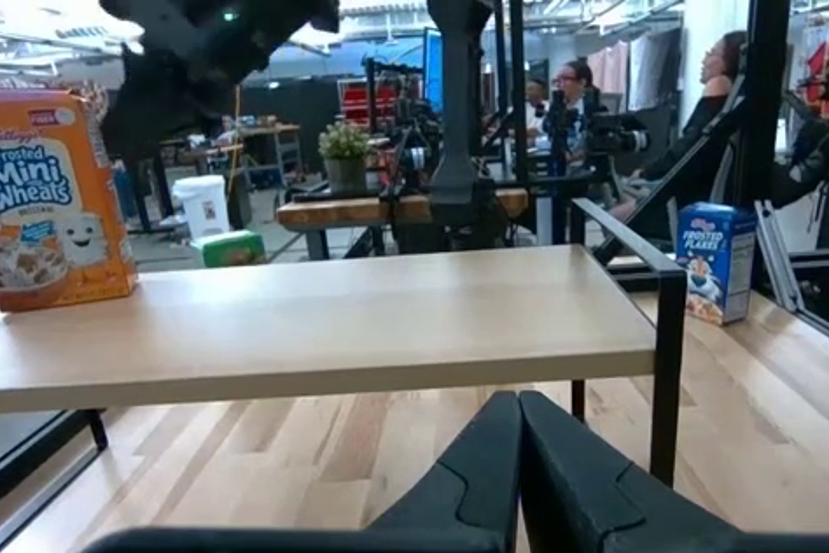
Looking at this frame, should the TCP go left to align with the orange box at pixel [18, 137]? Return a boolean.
True
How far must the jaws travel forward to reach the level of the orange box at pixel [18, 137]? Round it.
~0.24 meters.
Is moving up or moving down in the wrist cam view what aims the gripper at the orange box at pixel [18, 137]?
Up.
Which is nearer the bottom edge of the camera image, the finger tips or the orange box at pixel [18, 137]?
The finger tips.
